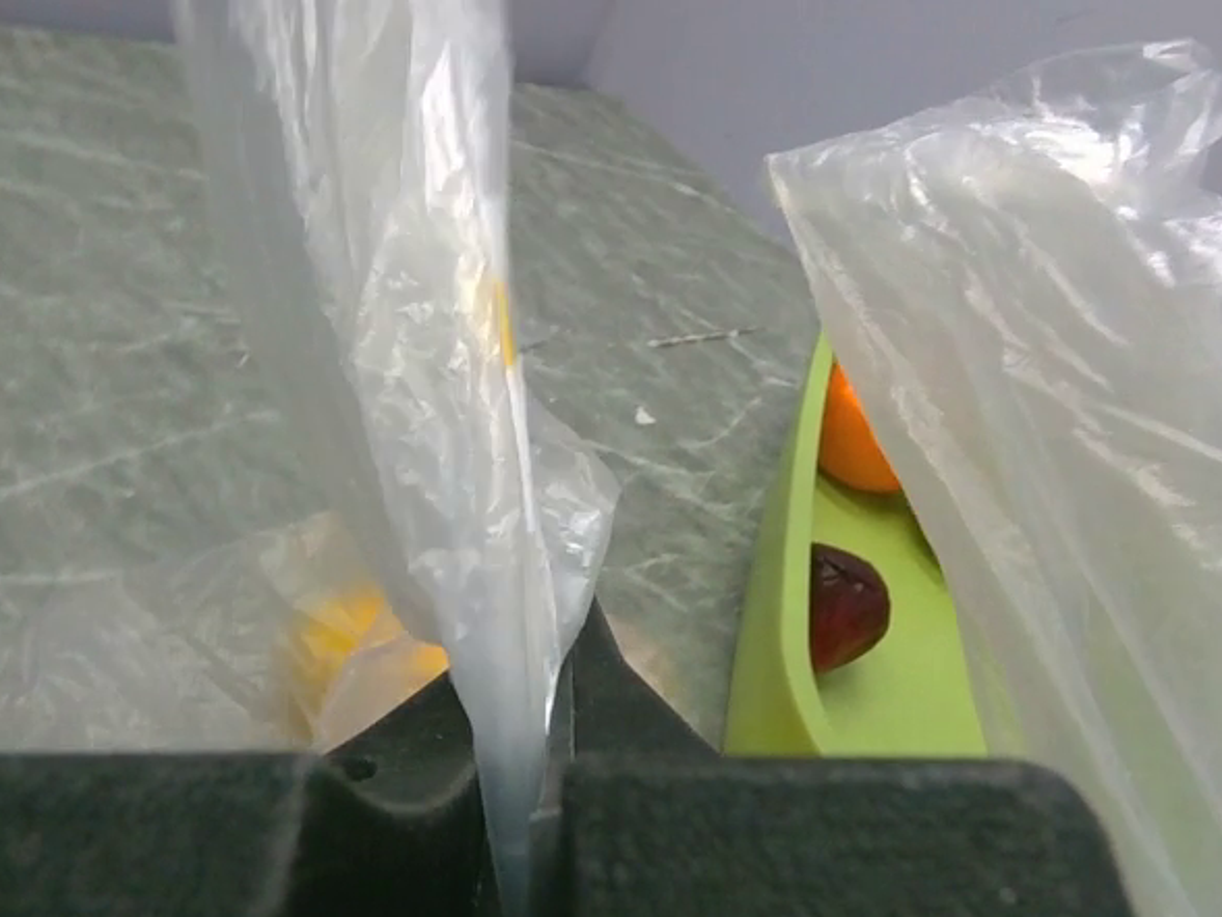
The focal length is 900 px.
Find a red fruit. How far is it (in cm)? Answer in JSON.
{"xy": [847, 600], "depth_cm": 32.6}
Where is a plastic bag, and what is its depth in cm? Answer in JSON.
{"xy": [1133, 403], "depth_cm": 12.8}
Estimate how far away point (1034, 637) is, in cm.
12.8
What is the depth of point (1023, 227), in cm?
13.5
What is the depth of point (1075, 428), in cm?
12.9
